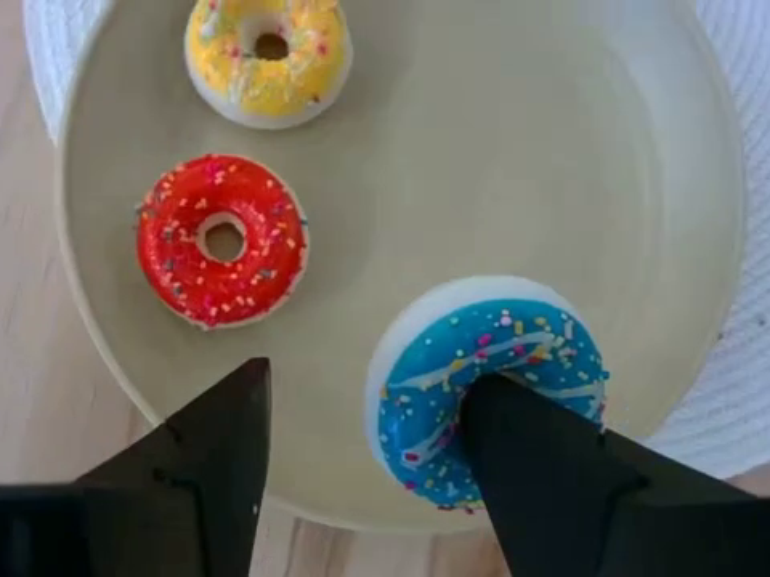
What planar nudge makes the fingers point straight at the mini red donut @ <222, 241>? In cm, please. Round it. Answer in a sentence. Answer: The gripper is lined up with the mini red donut @ <222, 241> once it moves 4cm left and 2cm up.
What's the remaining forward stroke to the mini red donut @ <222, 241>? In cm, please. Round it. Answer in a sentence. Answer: The remaining forward travel before the fingers are even with the mini red donut @ <222, 241> is 5cm.
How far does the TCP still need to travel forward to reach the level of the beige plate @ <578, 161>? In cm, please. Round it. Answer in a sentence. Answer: Along where the gripper points, the separation between its tips and the beige plate @ <578, 161> is 8cm.
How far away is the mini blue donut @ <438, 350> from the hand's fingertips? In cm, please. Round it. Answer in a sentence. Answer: Measured at the fingertips, my distance to the mini blue donut @ <438, 350> is 2cm.
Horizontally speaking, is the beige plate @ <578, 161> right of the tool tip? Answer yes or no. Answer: Yes
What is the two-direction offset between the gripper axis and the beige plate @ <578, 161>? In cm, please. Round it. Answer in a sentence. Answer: To center the beige plate @ <578, 161> on the tool axis, the gripper moves 7cm right and 4cm up.
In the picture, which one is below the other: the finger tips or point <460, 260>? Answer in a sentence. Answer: In the picture, the finger tips are below point <460, 260>.
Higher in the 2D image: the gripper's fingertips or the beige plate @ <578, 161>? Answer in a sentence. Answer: In the 2D image, the beige plate @ <578, 161> appears higher than the gripper's fingertips.
